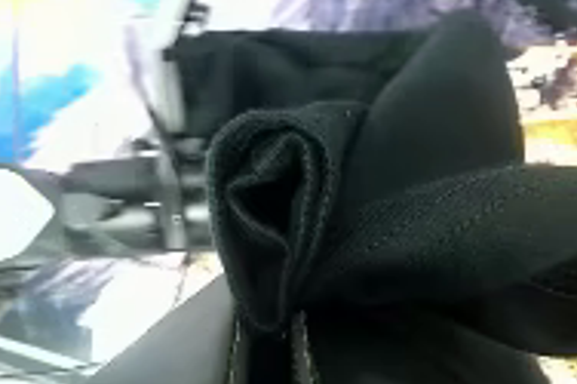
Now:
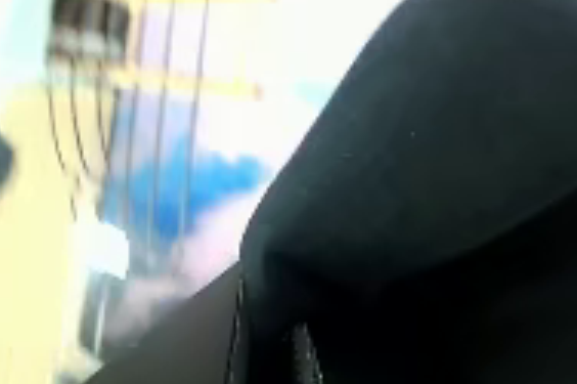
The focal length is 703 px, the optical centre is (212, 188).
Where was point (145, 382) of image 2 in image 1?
on the gripper
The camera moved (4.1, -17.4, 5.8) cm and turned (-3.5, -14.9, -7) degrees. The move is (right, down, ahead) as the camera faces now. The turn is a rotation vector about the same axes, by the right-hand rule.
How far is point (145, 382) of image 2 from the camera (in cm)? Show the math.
Match in image 1: it moves with the camera, so can't triangulate
Estimated depth ≈ 10.9 cm
